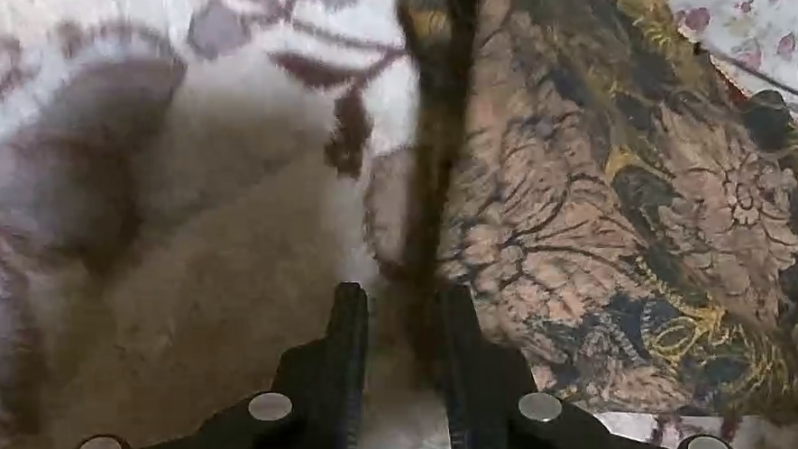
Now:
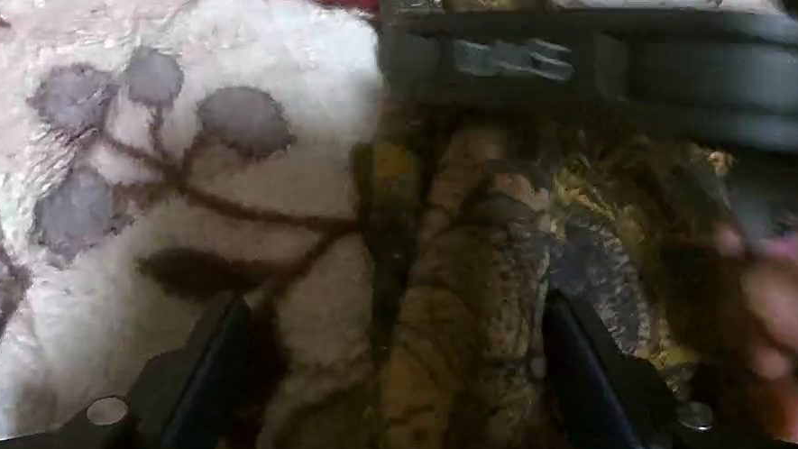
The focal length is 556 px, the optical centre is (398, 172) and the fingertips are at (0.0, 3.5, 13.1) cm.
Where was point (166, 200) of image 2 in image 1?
[278, 25]
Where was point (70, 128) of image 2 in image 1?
out of view
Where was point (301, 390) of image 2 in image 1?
[381, 145]
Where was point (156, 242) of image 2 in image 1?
[277, 47]
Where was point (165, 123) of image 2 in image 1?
out of view
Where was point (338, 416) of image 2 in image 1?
[406, 162]
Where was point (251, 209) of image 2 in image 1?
[336, 35]
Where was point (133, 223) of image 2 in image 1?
[257, 37]
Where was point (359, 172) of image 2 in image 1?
[402, 20]
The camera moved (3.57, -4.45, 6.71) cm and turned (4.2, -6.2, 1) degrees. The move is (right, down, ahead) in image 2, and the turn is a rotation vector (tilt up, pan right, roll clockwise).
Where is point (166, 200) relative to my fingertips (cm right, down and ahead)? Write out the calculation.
In image 1: (278, 25)
Lens distortion: small
Corrected for the turn = (278, 25) rotated by (-4.2, 6.2, -1) degrees = (339, 72)
Parallax in x = 339 - 166 = 173 px
Pixels from centre = 339 - 398 = -59 px
Depth = (focal length * move right - pixels from centre * move ahead) / parallax = (556 * 3.57 - (-59) * 6.71) / 173 = (1984.92 - (-395.89)) / 173 = 2380.81 / 173 = 13.8 cm
Right of the camera ~ -6.1 cm
Down from the camera ~ 0.8 cm
From the fingertips = (right, down, depth) - fingertips = (-6.1, 0.8, 13.8) - (0.0, 3.5, 13.1) = (-6.1, -2.7, 0.7) cm
Between the fingers? no
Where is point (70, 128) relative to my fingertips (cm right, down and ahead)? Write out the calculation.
In image 1: out of view, so can't triangulate
Depth ~ 12.1 cm
Right of the camera ~ -8.2 cm
Down from the camera ~ -1.1 cm
From the fingertips = (right, down, depth) - fingertips = (-8.2, -1.1, 12.1) - (0.0, 3.5, 13.1) = (-8.2, -4.6, -1.0) cm
Between the fingers? no
